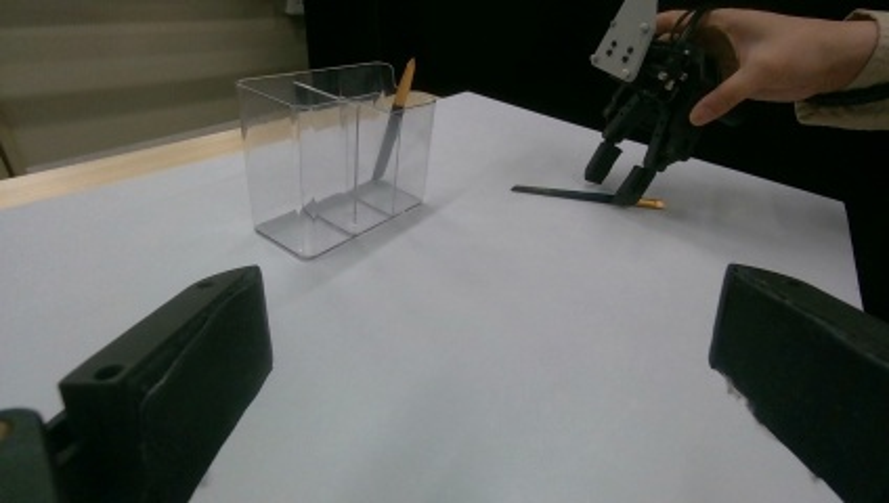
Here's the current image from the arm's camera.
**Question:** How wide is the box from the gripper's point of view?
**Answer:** 13.1 centimeters

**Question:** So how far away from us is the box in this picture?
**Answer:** 27.1 centimeters

